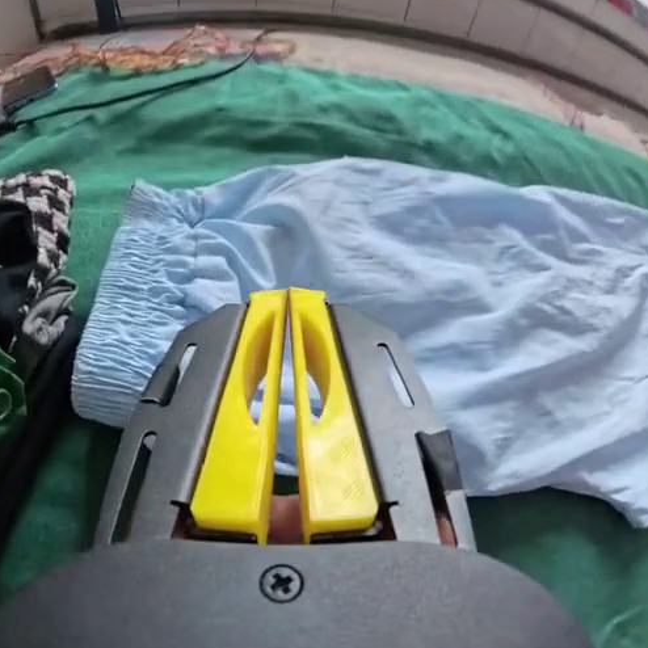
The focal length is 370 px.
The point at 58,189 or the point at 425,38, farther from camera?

It would be the point at 425,38.

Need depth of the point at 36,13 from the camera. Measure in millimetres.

1028 mm, roughly.

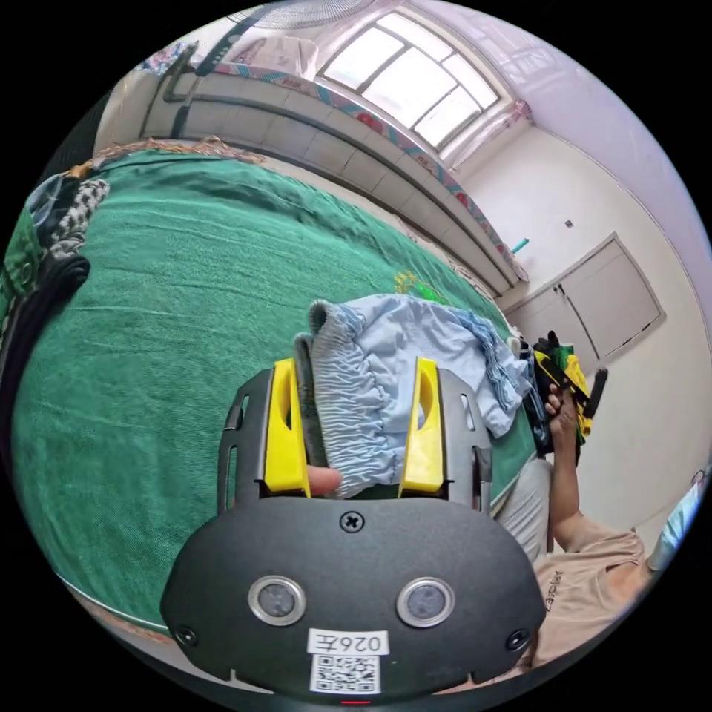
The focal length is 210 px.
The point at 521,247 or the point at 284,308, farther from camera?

It would be the point at 521,247.

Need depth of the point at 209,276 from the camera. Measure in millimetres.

285 mm, roughly.

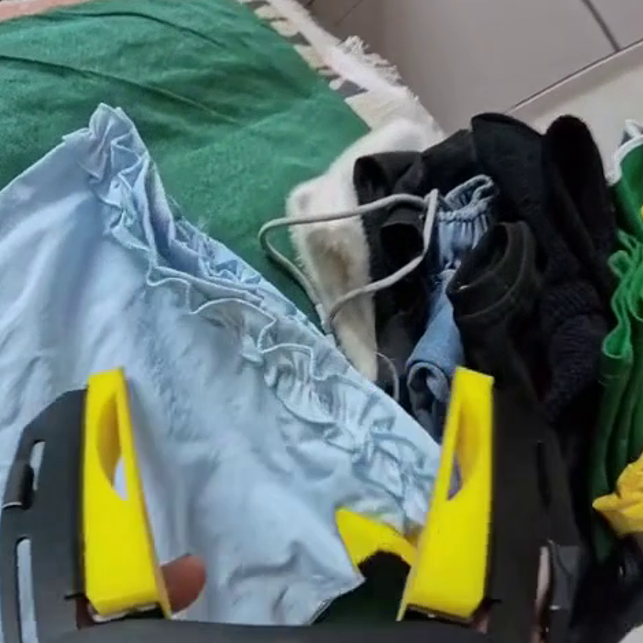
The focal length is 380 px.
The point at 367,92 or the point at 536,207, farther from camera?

It would be the point at 367,92.

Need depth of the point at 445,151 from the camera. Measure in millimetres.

389 mm, roughly.

